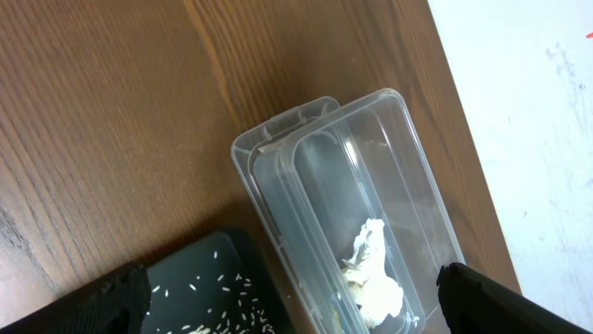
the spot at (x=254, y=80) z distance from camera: 33.7 cm
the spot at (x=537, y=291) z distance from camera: 53.5 cm
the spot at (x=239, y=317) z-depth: 31.0 cm
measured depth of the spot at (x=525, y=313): 6.3 cm
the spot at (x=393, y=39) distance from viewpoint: 44.0 cm
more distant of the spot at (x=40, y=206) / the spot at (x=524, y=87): The spot at (x=524, y=87)
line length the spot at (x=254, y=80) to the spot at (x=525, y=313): 31.2 cm
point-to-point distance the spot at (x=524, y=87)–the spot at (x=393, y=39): 18.4 cm
